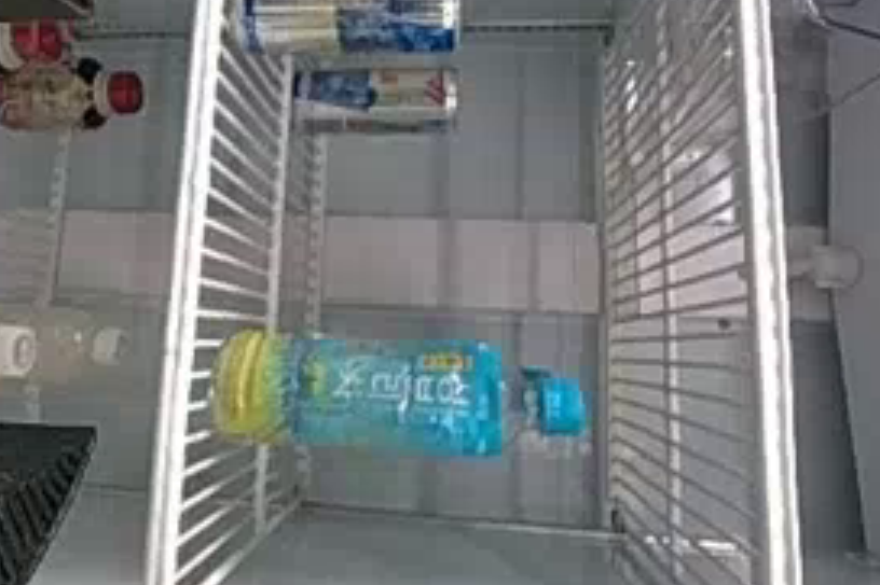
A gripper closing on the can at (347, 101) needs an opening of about 0.048 metres.
